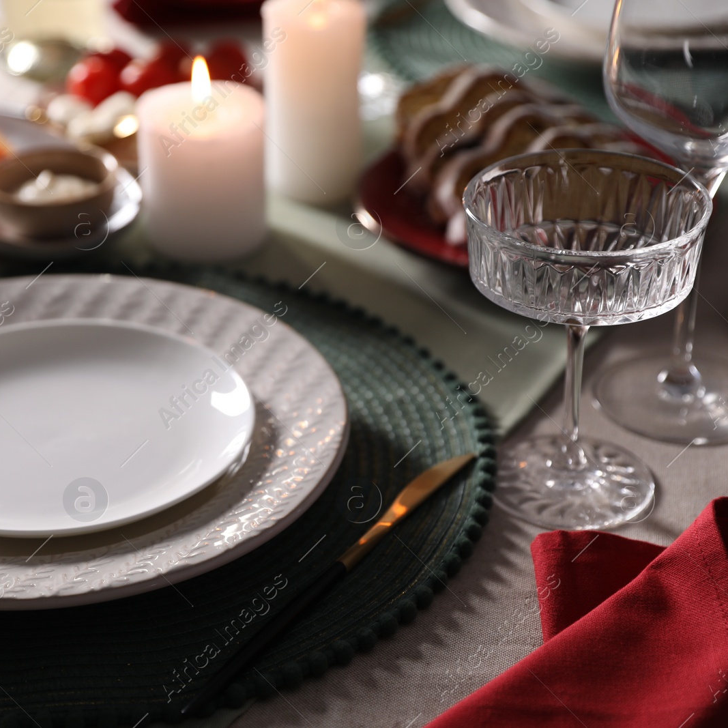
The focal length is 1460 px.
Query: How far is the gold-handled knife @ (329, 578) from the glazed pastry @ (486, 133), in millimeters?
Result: 361 millimeters
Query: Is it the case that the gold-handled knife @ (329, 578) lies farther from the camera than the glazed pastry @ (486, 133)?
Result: no
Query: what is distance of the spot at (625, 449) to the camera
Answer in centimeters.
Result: 71 centimeters
